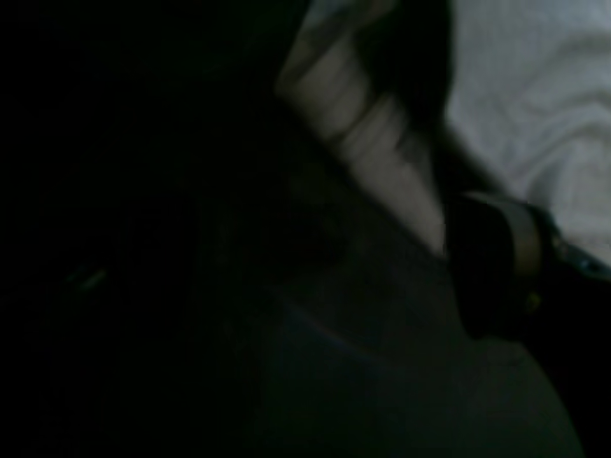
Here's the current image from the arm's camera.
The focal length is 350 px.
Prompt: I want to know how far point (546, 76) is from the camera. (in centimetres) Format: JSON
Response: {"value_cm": 22.7}

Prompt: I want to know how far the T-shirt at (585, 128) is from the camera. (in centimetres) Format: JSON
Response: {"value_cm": 26.0}

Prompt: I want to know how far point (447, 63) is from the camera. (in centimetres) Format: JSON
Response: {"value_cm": 17.8}

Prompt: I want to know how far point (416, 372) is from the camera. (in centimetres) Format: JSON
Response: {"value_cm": 18.3}

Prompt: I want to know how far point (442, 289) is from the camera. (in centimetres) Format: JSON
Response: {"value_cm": 18.7}

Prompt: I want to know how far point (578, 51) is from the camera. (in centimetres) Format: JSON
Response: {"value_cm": 24.7}

